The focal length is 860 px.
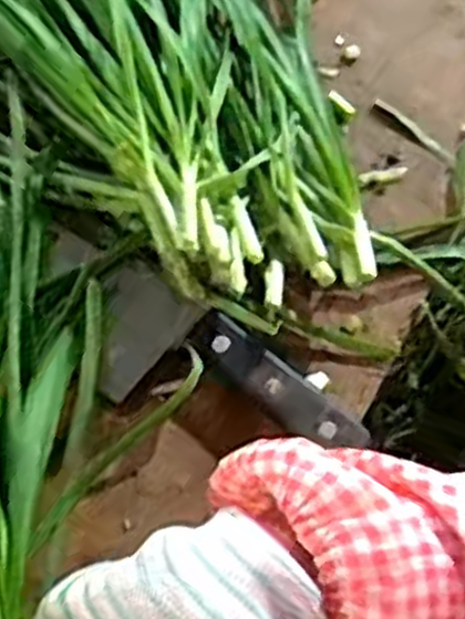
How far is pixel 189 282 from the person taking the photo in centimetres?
41.4

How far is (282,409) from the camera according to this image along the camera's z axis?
1.324 feet

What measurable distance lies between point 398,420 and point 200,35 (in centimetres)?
30.5

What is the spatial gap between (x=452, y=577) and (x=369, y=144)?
25.8 cm

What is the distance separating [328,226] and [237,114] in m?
0.07

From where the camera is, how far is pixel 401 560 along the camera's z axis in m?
0.30

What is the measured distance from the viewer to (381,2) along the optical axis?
53.0 centimetres

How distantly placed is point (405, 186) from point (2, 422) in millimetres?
248

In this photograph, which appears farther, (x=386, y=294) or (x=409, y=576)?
(x=386, y=294)

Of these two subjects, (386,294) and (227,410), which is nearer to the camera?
(227,410)

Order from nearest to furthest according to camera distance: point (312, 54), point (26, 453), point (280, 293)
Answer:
point (26, 453) → point (280, 293) → point (312, 54)

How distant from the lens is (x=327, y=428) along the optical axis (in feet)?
1.30

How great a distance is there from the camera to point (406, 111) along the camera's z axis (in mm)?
499

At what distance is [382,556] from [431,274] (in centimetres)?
19.2

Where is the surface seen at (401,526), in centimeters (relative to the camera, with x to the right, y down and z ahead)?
(5.8, 7.5, 29.9)

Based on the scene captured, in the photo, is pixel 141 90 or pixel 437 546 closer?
pixel 437 546

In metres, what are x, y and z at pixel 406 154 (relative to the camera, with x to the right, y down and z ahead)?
(0.092, -0.083, 0.484)

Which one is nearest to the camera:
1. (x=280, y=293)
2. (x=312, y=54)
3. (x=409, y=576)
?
(x=409, y=576)

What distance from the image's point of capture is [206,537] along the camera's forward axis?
310mm

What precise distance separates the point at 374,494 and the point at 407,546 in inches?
0.80

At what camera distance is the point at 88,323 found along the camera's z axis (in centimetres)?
40.9

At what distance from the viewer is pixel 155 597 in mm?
296

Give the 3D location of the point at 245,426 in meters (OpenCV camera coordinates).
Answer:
(0.006, 0.055, 0.405)
